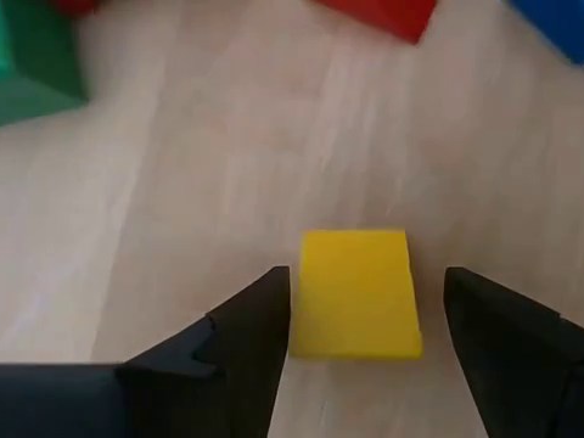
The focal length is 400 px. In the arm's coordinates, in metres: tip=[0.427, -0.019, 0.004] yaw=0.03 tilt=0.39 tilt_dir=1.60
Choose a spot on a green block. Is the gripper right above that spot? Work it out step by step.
Green block: at (9, 74)
Where the gripper would land: (366, 291)
Gap right in the picture ~ -0.086 m
Gap up in the picture ~ 0.054 m
Picture right, in the arm's axes = (cos(yaw), sin(yaw)) = (cos(0.03), sin(0.03)) = (1.000, 0.030)
Picture up, in the arm's axes = (-sin(yaw), cos(yaw)) = (-0.030, 1.000)
Move = gap right * picture right + gap up * picture up = -0.086 * (1.000, 0.030) + 0.054 * (-0.030, 1.000) = (-0.088, 0.051) m
Goal = tip + move = (0.427, -0.019) + (-0.088, 0.051) = (0.339, 0.032) m
Distance to move = sqrt((-0.088)**2 + 0.051**2) = 0.102 m
Lined up (within 0.02 m)? 0.102 >= 0.02, so no
